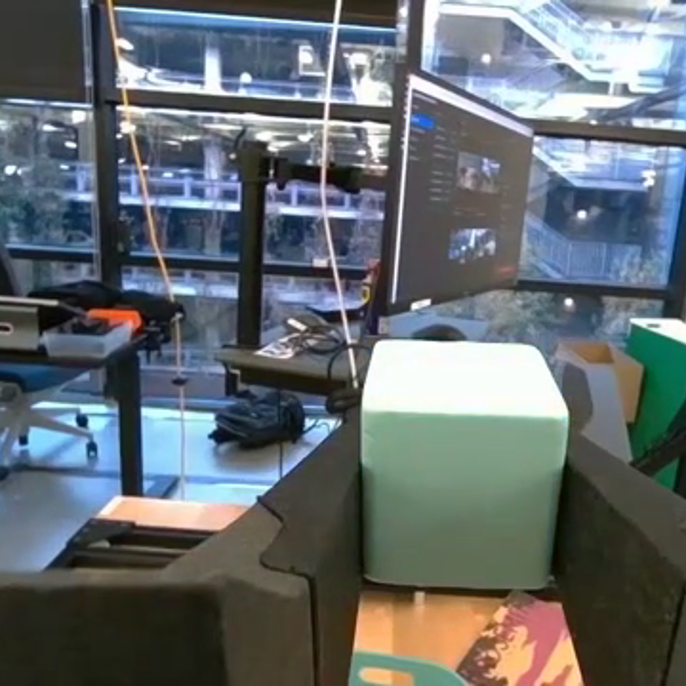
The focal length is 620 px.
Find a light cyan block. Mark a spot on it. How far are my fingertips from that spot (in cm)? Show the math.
Where the fingertips would meet: at (457, 456), depth: about 11.0 cm
Light cyan block: at (464, 410), depth: about 8.7 cm
Ahead = object depth - fingertip depth = 8.7 - 11.0 = -2.3 cm
Right of the fingertips: about -0.1 cm
Down from the fingertips: about -1.0 cm
Distance = sqrt(ahead^2 + right^2 + down^2) = sqrt((-2.3)^2 + (-0.1)^2 + (-1.0)^2) = 2.5 cm
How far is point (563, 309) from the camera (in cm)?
354.2
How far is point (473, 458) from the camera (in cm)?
8.9
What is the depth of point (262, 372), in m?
1.17
